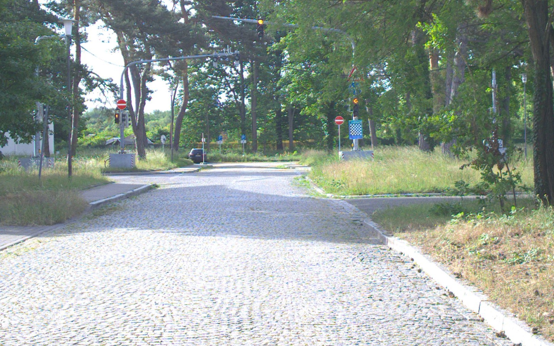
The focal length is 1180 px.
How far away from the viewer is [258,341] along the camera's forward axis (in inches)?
362

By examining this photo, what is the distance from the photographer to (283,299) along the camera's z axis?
38.3ft

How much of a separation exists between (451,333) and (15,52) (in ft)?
62.5

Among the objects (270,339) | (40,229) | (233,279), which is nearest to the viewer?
(270,339)

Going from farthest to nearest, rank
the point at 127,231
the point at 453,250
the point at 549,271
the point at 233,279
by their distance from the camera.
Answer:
the point at 127,231 > the point at 453,250 > the point at 233,279 > the point at 549,271

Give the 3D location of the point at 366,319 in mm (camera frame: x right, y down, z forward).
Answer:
(789, 1286, 10424)

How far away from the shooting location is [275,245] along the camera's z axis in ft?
58.6

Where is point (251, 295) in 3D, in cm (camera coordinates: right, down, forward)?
(-26, 123, 1188)

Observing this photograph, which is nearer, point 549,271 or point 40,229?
point 549,271

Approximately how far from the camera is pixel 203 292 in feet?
40.0

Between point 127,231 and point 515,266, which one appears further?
point 127,231

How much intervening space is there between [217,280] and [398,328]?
12.7 ft

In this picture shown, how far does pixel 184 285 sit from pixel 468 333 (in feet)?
13.0

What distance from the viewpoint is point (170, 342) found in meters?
9.15

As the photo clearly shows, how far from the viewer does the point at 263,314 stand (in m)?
10.7

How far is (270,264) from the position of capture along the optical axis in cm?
1522

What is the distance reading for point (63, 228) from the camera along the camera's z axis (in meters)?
23.7

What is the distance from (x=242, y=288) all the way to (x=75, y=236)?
30.8ft

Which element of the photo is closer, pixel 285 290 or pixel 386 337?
pixel 386 337

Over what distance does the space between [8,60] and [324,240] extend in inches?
437

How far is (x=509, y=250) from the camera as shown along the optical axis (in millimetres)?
14216

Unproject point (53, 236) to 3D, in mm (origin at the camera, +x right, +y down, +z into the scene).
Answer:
(-4176, 1178, 22035)

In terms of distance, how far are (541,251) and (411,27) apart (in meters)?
8.81
